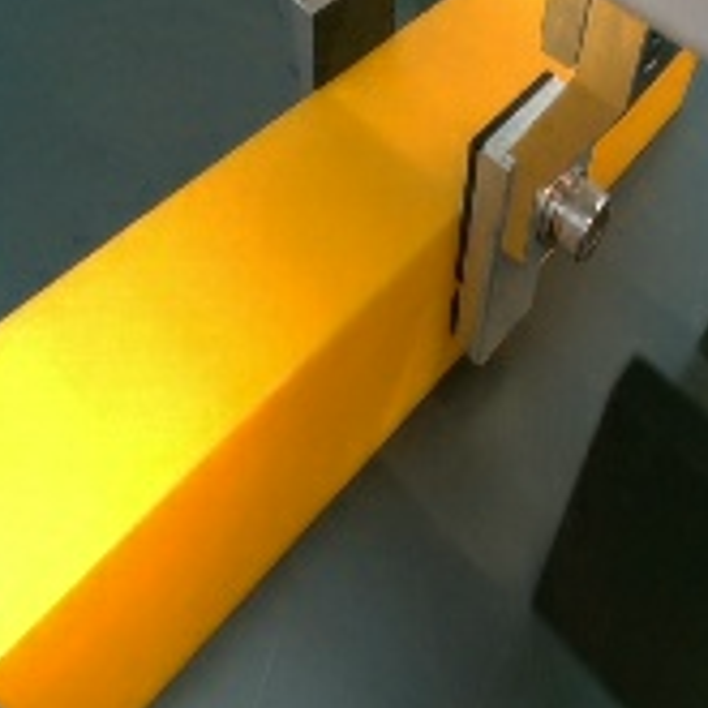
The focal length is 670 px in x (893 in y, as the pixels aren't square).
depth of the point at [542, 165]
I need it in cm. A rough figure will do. Approx. 10 cm
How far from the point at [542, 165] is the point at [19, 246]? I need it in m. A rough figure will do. Approx. 0.13 m
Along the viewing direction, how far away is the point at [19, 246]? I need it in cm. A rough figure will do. Approx. 16 cm
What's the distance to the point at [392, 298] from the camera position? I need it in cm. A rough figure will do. Approx. 11 cm
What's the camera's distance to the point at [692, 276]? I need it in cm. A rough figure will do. Approx. 16 cm
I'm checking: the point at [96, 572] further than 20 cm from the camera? No
